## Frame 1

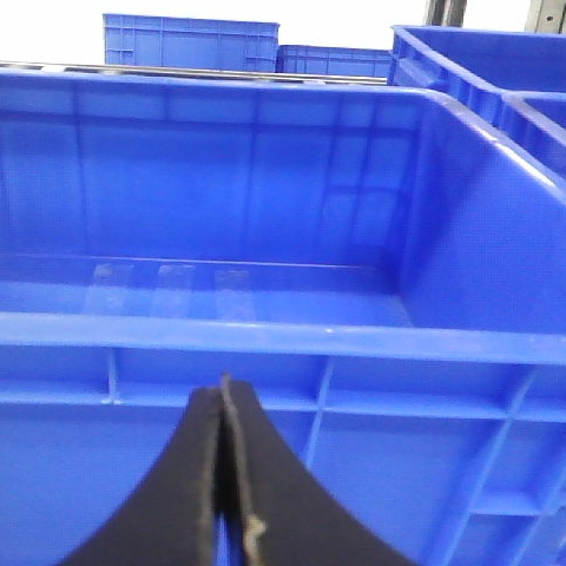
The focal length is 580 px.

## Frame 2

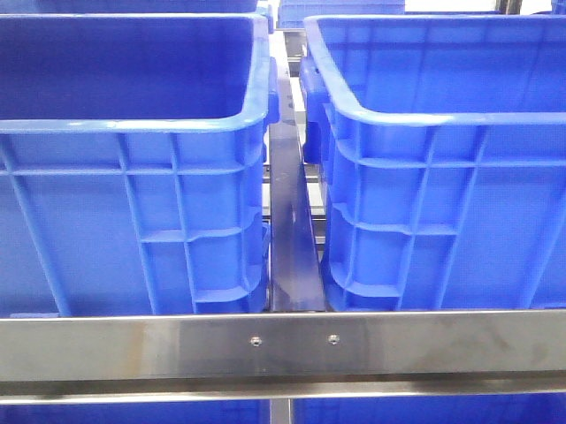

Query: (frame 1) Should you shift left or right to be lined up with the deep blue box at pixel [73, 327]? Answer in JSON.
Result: {"result": "left"}
